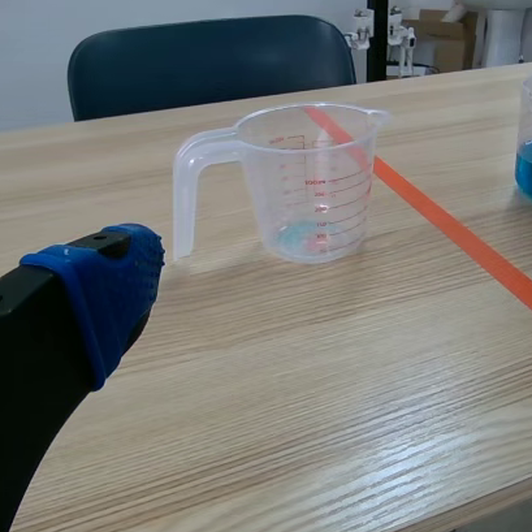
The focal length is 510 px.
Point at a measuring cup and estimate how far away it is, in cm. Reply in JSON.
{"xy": [307, 155], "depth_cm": 28.7}
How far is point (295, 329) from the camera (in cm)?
28.6
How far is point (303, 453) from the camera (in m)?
0.218
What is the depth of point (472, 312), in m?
0.295
